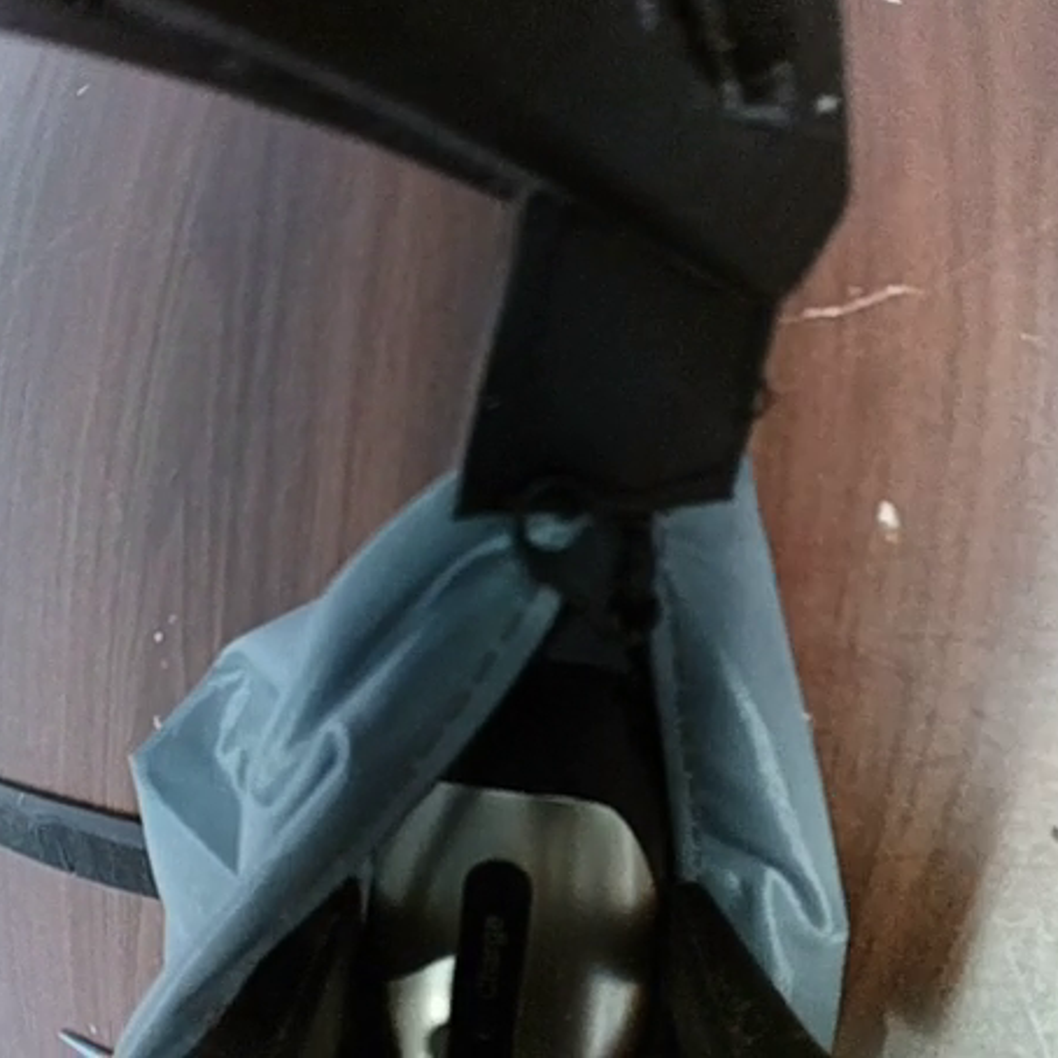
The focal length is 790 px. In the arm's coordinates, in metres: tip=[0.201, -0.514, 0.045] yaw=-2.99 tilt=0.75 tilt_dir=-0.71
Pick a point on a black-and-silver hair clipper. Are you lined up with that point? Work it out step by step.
Black-and-silver hair clipper: at (504, 907)
Going straight down, the gripper lands at: (506, 928)
Offset right in the picture ≈ 0.009 m
Offset up in the picture ≈ 0.010 m
Picture right, in the arm's axes = (cos(yaw), sin(yaw)) = (cos(-2.99), sin(-2.99)) = (-0.989, -0.151)
Picture up, in the arm's axes = (-sin(yaw), cos(yaw)) = (0.151, -0.989)
Move = offset right * picture right + offset up * picture up = 0.009 * (-0.989, -0.151) + 0.010 * (0.151, -0.989) = (-0.007, -0.011) m
Target = tip + move = (0.201, -0.514) + (-0.007, -0.011) = (0.194, -0.525) m
Distance to move = sqrt((-0.007)^2 + (-0.011)^2) = 0.013 m
Lined up (within 0.02 m)? 0.013 < 0.02, so yes
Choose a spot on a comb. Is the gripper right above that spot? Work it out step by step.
Comb: at (47, 828)
Going straight down, the gripper lands at: (506, 928)
Offset right in the picture ≈ -0.185 m
Offset up in the picture ≈ -0.031 m (as if seen from straight overhead; perspective puts the point's pixel above the landing spot)
Picture right, in the arm's axes = (cos(yaw), sin(yaw)) = (cos(-2.99), sin(-2.99)) = (-0.989, -0.151)
Picture up, in the arm's axes = (-sin(yaw), cos(yaw)) = (0.151, -0.989)
Move = offset right * picture right + offset up * picture up = -0.185 * (-0.989, -0.151) + (-0.031) * (0.151, -0.989) = (0.178, 0.059) m
Target = tip + move = (0.201, -0.514) + (0.178, 0.059) = (0.379, -0.455) m
Distance to move = sqrt(0.178^2 + 0.059^2) = 0.188 m
Lined up (within 0.02 m)? 0.188 >= 0.02, so no
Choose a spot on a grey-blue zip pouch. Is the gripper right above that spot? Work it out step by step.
Grey-blue zip pouch: at (315, 756)
Going straight down, the gripper lands at: (506, 928)
Offset right in the picture ≈ -0.002 m
Offset up in the picture ≈ 0.028 m
Picture right, in the arm's axes = (cos(yaw), sin(yaw)) = (cos(-2.99), sin(-2.99)) = (-0.989, -0.151)
Picture up, in the arm's axes = (-sin(yaw), cos(yaw)) = (0.151, -0.989)
Move = offset right * picture right + offset up * picture up = -0.002 * (-0.989, -0.151) + 0.028 * (0.151, -0.989) = (0.006, -0.027) m
Target = tip + move = (0.201, -0.514) + (0.006, -0.027) = (0.207, -0.541) m
Distance to move = sqrt(0.006^2 + (-0.027)^2) = 0.028 m
Lined up (within 0.02 m)? 0.028 >= 0.02, so no
